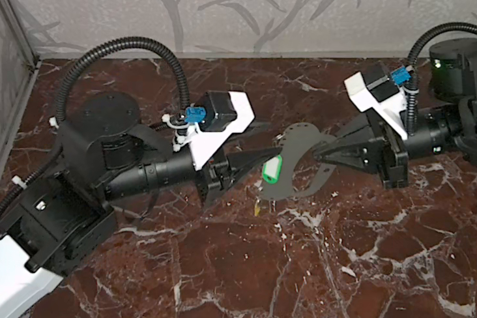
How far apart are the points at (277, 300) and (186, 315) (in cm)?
16.1
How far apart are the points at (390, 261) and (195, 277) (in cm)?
36.5
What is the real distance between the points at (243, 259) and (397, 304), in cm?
28.4
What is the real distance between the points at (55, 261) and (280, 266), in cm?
54.7
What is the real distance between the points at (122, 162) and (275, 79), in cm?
77.1
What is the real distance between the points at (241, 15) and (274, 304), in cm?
66.7
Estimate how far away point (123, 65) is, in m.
1.216
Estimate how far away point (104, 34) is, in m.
1.219
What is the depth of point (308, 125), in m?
0.555
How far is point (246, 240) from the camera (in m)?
0.930
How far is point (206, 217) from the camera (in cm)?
95.6
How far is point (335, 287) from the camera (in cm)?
87.1
